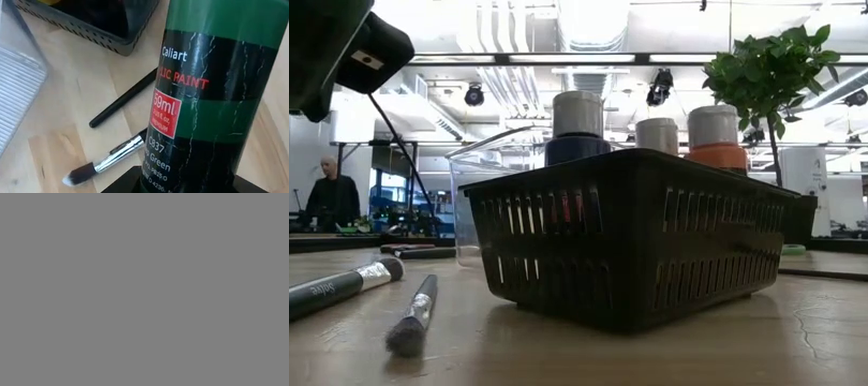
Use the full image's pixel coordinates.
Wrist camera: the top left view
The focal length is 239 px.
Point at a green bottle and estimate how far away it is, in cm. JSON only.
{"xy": [212, 109], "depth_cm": 6.7}
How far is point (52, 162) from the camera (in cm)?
20.4
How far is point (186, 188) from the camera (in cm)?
7.5
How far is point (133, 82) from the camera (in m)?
0.22
